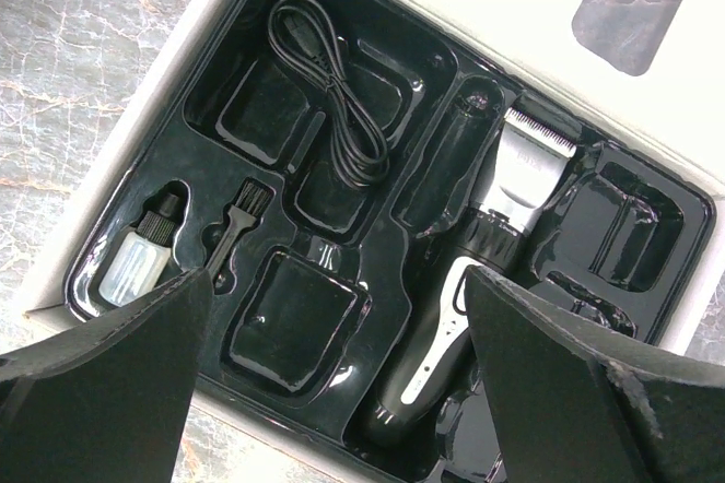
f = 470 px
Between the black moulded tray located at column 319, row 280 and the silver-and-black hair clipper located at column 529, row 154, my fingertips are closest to the black moulded tray.
